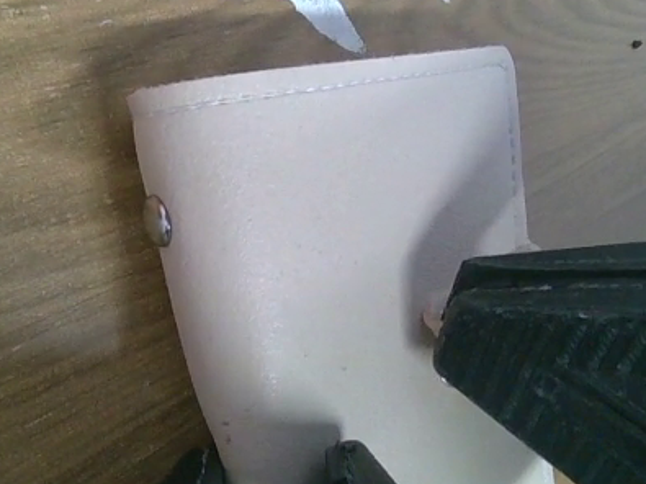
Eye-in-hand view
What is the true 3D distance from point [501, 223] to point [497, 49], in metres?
~0.031 m

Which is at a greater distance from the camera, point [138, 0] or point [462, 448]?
point [462, 448]

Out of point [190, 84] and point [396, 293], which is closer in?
point [190, 84]

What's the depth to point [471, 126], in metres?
~0.111 m

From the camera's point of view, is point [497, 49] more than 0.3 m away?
nope

